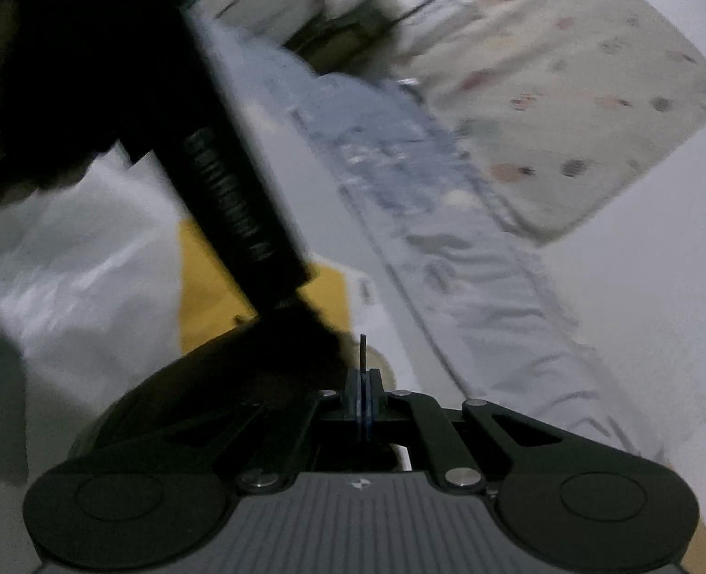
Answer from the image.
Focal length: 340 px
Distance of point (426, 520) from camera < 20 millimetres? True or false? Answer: false
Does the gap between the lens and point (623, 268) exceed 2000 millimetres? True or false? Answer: false
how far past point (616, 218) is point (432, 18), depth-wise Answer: 282 millimetres
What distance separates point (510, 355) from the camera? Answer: 713 millimetres
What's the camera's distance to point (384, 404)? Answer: 95 millimetres
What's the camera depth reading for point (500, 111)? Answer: 1213 millimetres
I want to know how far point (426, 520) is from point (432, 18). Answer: 1895 millimetres
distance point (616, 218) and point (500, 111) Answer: 638 millimetres
